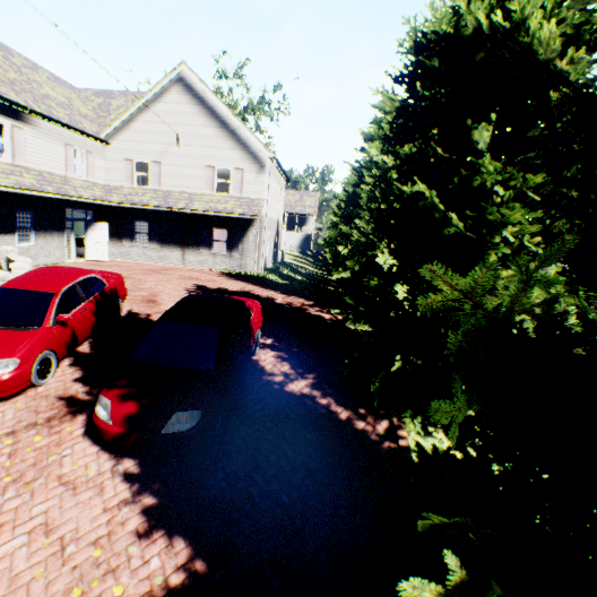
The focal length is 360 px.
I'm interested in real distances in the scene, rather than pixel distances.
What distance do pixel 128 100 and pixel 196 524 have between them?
1109 inches

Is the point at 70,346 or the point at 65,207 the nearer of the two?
the point at 70,346

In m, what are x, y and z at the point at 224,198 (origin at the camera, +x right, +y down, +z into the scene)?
(-4.43, -5.89, 21.39)

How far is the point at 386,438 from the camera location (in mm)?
6657

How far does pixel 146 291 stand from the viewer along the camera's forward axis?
12.8 metres

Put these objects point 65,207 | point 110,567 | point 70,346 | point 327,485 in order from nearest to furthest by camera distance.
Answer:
point 110,567
point 327,485
point 70,346
point 65,207

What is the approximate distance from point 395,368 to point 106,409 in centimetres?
494

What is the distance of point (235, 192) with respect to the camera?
21531 millimetres

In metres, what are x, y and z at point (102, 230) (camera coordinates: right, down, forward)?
(-11.53, -3.99, 20.77)

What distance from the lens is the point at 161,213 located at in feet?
72.2

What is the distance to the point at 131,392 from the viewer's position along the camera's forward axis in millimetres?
5607

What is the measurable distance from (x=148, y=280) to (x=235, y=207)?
8.02 m

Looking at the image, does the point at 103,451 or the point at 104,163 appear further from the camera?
the point at 104,163

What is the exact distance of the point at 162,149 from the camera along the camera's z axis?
21.4 metres

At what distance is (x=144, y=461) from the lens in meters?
5.49

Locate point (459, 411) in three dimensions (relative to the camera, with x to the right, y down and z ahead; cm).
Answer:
(76, 54, 175)

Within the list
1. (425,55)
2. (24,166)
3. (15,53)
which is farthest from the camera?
(15,53)

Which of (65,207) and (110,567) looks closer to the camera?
(110,567)

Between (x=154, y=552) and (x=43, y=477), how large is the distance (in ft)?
7.13

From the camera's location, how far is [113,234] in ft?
73.5

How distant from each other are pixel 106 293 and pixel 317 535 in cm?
760

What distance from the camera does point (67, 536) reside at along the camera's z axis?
426cm

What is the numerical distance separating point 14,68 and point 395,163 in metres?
19.9
